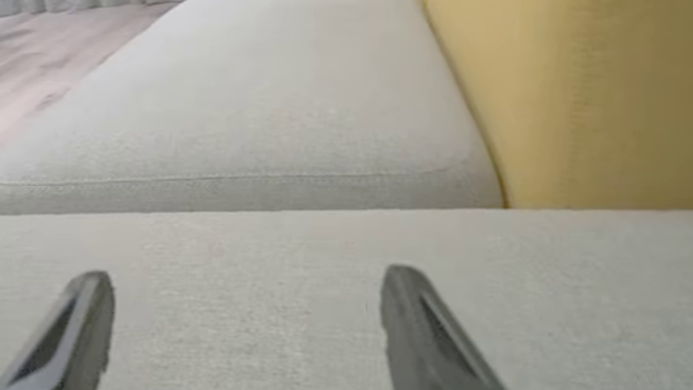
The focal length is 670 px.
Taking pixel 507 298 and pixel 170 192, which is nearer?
pixel 507 298

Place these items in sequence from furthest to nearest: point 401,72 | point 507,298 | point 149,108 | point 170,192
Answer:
point 401,72
point 149,108
point 170,192
point 507,298

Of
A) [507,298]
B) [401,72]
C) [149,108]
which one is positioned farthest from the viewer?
[401,72]

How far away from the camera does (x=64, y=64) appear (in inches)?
101.60

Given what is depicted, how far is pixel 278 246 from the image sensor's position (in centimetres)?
42.2

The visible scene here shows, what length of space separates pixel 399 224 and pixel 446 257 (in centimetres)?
5.6

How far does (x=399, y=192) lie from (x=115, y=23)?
305.3cm

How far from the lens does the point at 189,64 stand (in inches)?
35.15

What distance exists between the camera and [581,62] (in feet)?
1.870

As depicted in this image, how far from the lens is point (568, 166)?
60.7 cm

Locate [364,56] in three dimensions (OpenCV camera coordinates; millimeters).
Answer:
(20, -186, 920)

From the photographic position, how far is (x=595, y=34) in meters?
0.555

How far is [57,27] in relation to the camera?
131.61 inches

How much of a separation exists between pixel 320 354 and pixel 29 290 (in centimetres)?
18.8

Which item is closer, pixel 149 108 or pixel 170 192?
pixel 170 192

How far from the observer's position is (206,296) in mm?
364

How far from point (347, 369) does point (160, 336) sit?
0.320ft

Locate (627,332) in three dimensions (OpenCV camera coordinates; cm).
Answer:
(13.3, 6.7, 33.9)

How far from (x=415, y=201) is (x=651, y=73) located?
0.215 metres

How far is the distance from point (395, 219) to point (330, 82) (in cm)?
36.8

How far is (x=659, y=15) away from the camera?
532mm

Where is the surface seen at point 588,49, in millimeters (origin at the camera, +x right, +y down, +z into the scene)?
(186, -113, 563)

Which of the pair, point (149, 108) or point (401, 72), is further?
point (401, 72)
